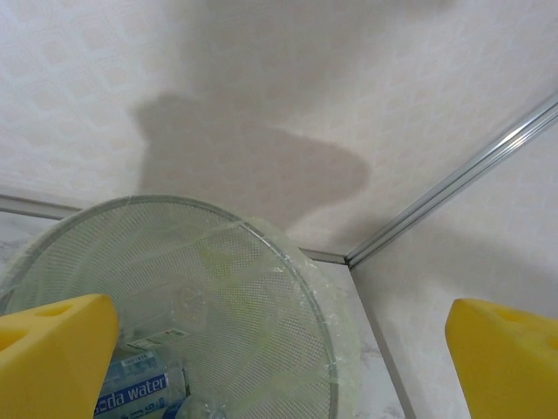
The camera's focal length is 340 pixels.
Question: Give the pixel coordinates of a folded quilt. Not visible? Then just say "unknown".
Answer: unknown

Question: Where in the image can you see a blue-labelled bottle? Not visible? Then just say "unknown".
Answer: column 131, row 393

Question: From this vantage point, how far off is the surface at column 505, row 335? Answer in a sentence.
Answer: That's 7.1 cm.

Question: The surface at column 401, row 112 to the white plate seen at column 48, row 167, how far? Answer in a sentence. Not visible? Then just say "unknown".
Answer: unknown

Question: distance the surface at column 543, row 71 and the surface at column 214, row 146
Tell me briefly.
Answer: approx 56.9 cm

